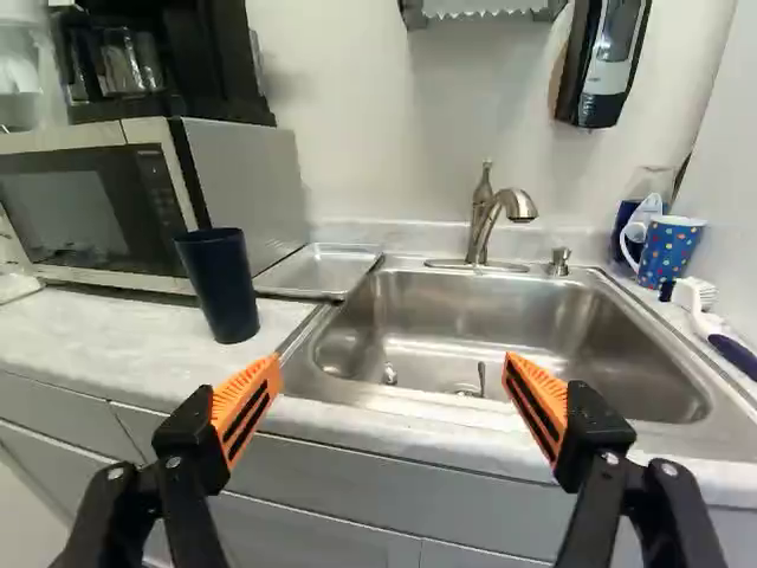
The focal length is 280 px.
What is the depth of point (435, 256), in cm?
82.4
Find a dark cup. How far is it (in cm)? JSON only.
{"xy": [214, 253], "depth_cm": 38.4}
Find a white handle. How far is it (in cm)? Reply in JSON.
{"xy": [623, 247], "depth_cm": 65.6}
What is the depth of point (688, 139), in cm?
62.6
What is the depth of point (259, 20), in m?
0.678
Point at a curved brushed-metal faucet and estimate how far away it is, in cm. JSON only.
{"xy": [518, 206], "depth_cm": 48.1}
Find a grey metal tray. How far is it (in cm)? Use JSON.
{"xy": [324, 271], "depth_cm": 72.5}
